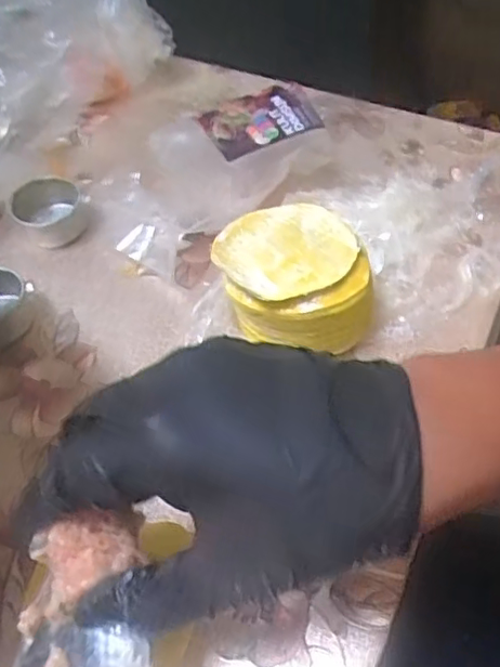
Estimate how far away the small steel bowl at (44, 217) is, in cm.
40.8
